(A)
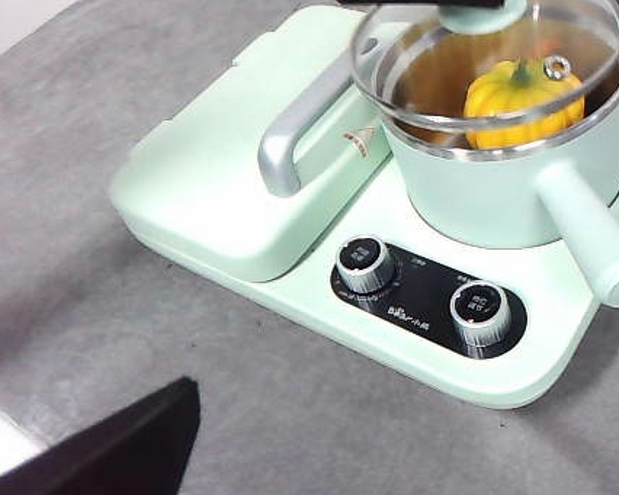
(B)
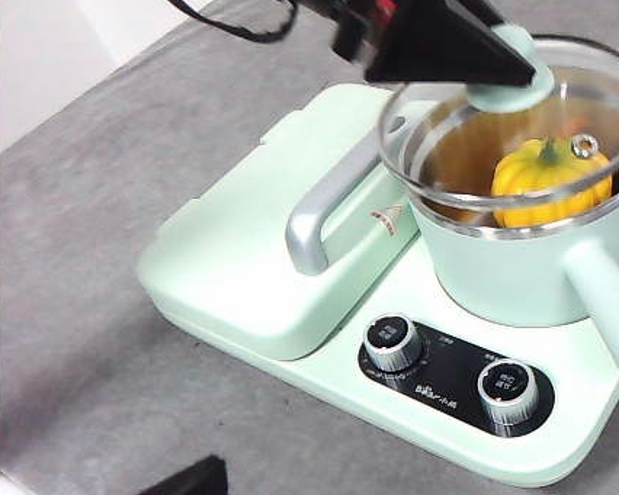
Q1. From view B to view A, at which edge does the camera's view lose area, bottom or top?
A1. top

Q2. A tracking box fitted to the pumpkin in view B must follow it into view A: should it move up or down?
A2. up

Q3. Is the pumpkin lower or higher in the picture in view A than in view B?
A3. higher

